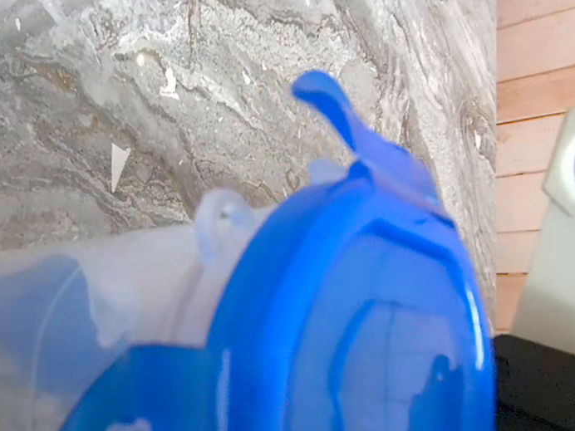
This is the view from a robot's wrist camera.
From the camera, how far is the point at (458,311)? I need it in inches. approx. 4.5in
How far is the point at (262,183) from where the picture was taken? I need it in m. approx. 0.307m
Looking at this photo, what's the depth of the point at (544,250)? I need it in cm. approx. 18.8cm
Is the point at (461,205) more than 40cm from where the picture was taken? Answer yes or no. yes
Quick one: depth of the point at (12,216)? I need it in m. approx. 0.182m
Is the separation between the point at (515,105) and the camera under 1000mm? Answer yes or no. yes
